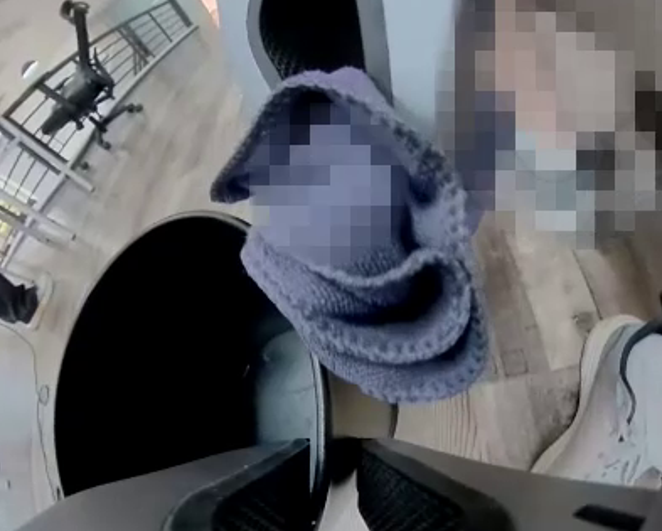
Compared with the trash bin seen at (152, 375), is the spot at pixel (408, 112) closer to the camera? yes
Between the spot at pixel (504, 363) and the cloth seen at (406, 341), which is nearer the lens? the cloth seen at (406, 341)
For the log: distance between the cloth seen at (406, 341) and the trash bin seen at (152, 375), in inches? approx. 8.1 inches
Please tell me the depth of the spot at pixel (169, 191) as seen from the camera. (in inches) approx. 27.8 inches
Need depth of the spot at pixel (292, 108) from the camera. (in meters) approx. 0.071 meters
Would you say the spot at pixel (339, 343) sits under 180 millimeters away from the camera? yes
